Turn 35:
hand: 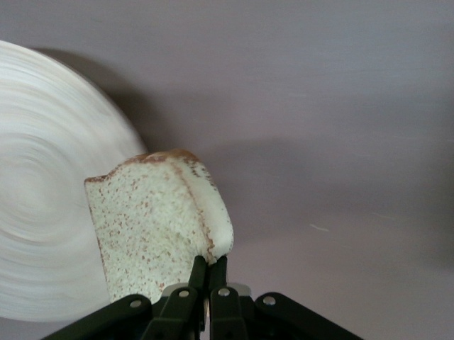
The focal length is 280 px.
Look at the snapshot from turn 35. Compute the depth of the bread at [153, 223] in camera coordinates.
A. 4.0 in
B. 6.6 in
B
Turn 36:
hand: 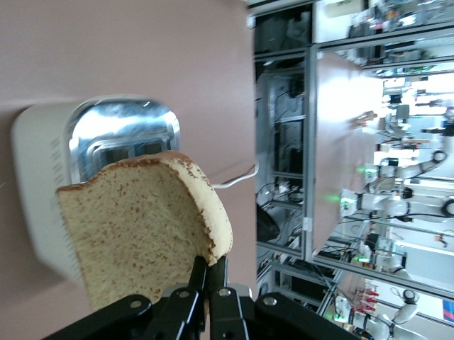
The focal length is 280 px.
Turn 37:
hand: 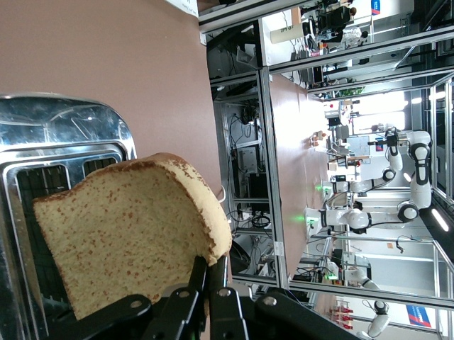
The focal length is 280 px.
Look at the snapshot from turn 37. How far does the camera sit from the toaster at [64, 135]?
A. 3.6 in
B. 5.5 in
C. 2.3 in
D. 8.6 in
D
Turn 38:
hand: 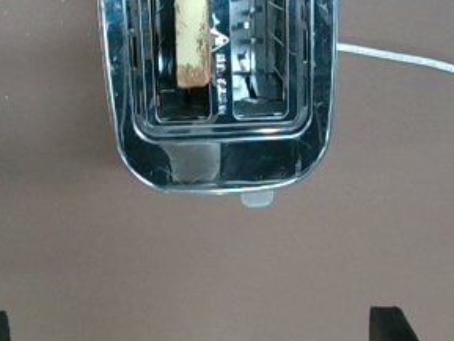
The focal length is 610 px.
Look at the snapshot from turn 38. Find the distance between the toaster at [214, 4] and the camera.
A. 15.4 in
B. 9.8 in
A
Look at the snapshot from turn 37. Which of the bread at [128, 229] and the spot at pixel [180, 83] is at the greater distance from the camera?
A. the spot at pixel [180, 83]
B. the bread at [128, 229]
A
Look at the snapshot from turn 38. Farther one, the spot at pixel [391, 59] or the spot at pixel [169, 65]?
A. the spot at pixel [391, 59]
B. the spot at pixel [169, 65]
A
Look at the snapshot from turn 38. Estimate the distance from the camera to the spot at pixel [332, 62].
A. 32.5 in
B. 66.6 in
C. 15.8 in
C
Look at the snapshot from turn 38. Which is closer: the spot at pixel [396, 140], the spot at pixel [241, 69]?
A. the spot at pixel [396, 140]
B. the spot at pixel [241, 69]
B
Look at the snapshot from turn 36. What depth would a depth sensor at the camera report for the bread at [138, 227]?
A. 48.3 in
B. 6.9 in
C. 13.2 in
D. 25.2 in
B
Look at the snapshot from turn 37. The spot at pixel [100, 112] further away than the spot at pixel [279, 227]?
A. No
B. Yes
A
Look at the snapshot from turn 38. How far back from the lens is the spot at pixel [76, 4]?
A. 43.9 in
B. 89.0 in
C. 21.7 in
C
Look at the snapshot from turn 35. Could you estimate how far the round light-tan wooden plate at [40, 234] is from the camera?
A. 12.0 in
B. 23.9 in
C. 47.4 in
A
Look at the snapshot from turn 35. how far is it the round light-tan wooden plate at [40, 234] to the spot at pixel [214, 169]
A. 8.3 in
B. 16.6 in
A
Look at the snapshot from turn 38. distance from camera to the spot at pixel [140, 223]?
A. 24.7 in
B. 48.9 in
A
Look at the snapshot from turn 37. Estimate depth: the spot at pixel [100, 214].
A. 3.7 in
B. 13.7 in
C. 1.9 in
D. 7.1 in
D
